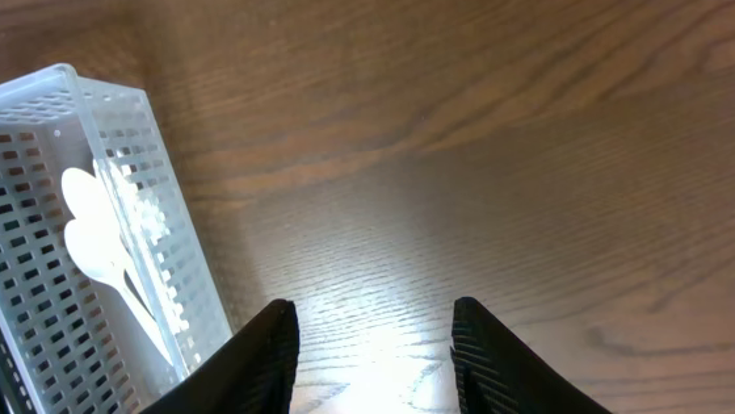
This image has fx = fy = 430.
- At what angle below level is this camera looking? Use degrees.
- 76°.
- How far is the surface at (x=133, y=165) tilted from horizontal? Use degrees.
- 84°.
